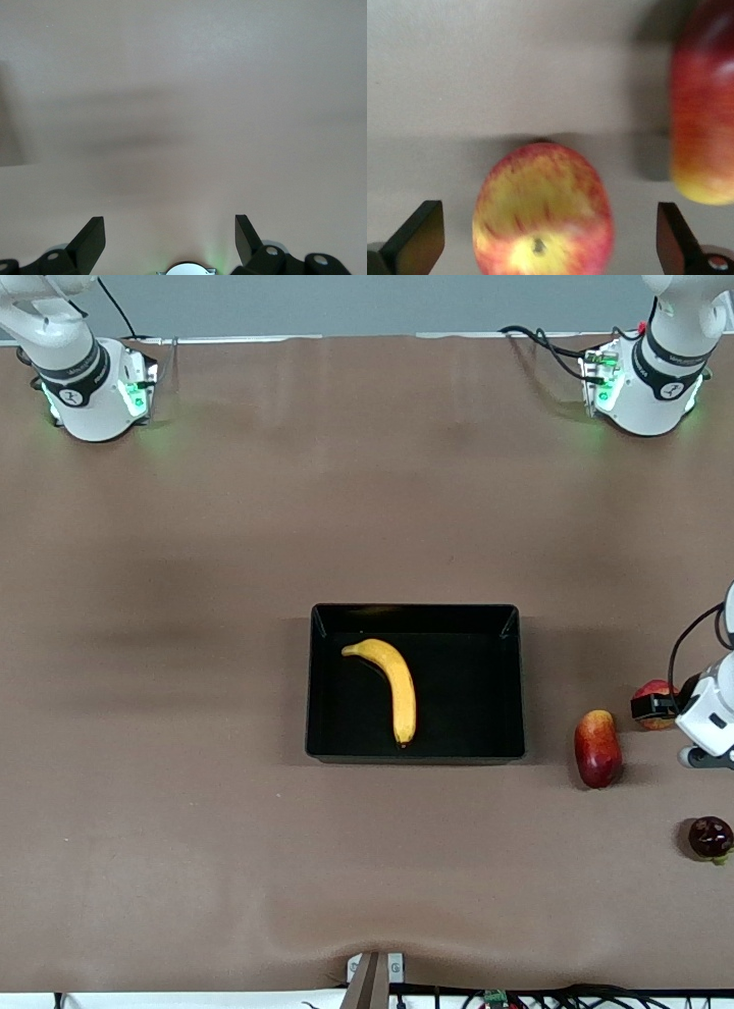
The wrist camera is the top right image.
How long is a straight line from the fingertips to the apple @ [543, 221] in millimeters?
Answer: 6mm
